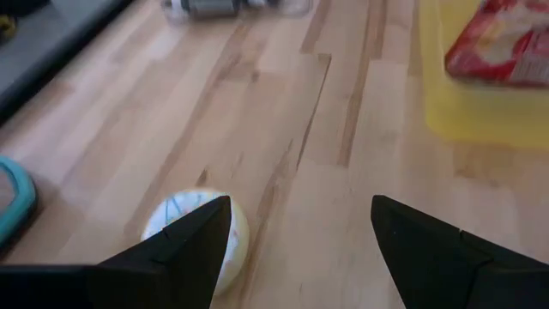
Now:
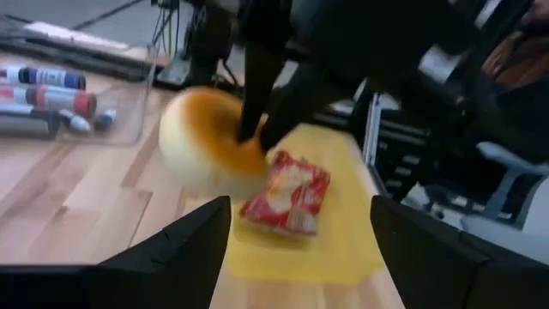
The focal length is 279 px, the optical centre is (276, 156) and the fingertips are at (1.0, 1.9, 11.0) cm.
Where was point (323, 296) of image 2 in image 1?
out of view
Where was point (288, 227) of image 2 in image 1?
[513, 80]
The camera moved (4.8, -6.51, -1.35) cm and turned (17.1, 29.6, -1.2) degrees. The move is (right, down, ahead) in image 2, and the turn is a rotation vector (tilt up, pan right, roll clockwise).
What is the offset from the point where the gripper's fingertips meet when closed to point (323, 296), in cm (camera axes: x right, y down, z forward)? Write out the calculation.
In image 1: out of view, so can't triangulate
Estimated depth ≈ 31.7 cm
Right of the camera = (x - centre x) · depth / focal length = (323 - 276) · 31.7 / 279 = 5.3 cm
Down from the camera = (y - centre y) · depth / focal length = (296 - 156) · 31.7 / 279 = 15.9 cm
From the fingertips = (right, down, depth) - fingertips = (5.3, 15.9, 31.7) - (1.0, 1.9, 11.0) = (4.3, 14.0, 20.7) cm
Is that point where the fingertips would close? no
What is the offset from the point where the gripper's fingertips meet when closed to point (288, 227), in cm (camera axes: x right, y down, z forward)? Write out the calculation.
In image 1: (513, 80)
Lens distortion: small
With the camera's turn undone = (513, 80) rotated by (-17.1, -29.6, 1.2) degrees = (326, 176)
Disparity in y = 176 - 227 = -51 px
Pixels from centre = 176 - 156 = 20 px
Depth = (focal length · move down - pixels from centre · move ahead) / disparity = (279 · (-6.51) - 20 · (-1.35)) / (-51) = (-1816.29 - (-27)) / (-51) = -1789.29 / (-51) = 35.1 cm
Right of the camera = (x - centre x) · depth / focal length = (288 - 276) · 35.1 / 279 = 1.5 cm
Down from the camera = (y - centre y) · depth / focal length = (227 - 156) · 35.1 / 279 = 8.9 cm
From the fingertips = (right, down, depth) - fingertips = (1.5, 8.9, 35.1) - (1.0, 1.9, 11.0) = (0.5, 7.0, 24.1) cm
Is that point where the fingertips would close? no
